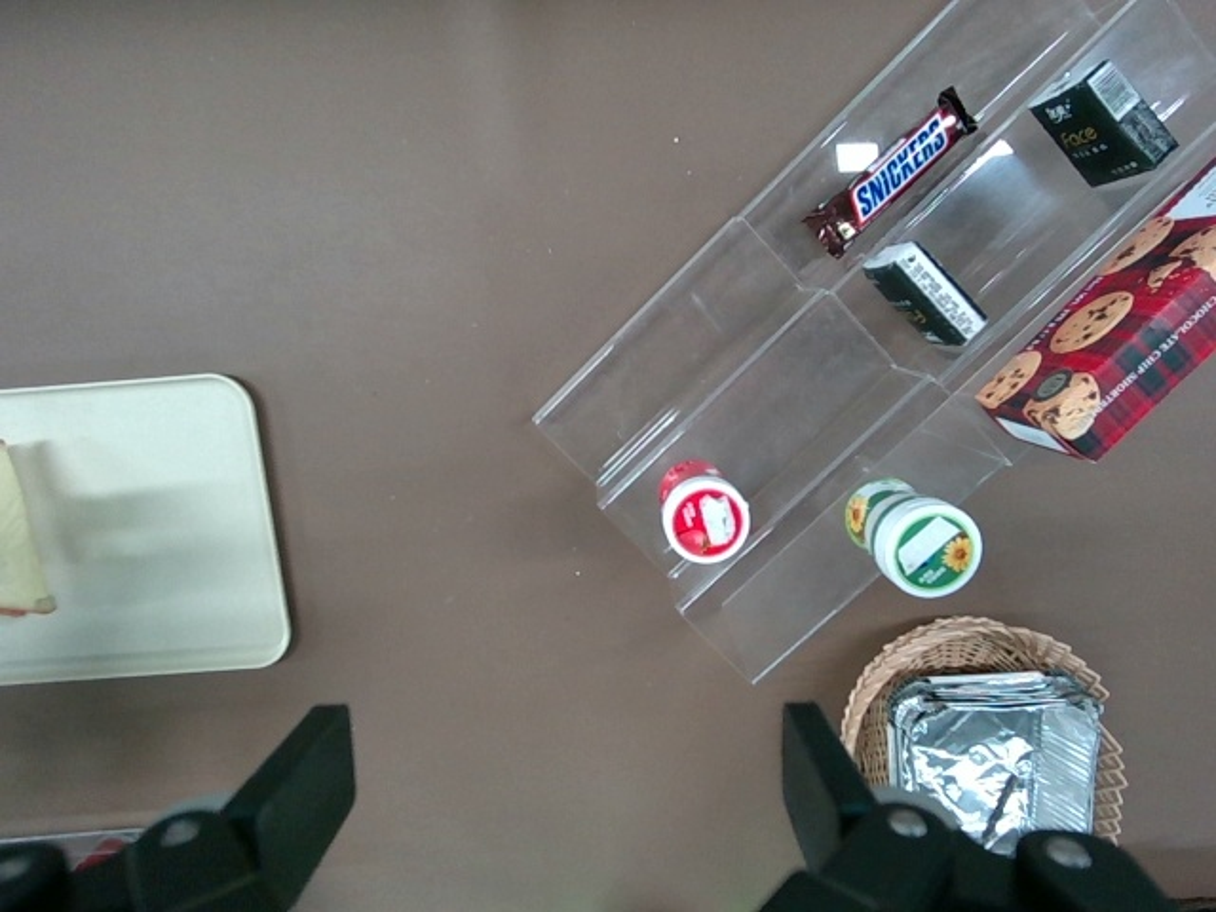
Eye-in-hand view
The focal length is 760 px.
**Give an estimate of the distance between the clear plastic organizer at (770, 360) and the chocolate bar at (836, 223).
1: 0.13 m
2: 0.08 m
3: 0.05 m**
1: 0.13 m

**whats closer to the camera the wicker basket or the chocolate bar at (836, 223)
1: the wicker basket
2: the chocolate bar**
2: the chocolate bar

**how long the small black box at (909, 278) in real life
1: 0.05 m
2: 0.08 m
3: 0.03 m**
2: 0.08 m

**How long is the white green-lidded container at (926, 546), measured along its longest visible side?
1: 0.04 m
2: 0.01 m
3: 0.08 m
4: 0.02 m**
3: 0.08 m

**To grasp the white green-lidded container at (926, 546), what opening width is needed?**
0.05 m

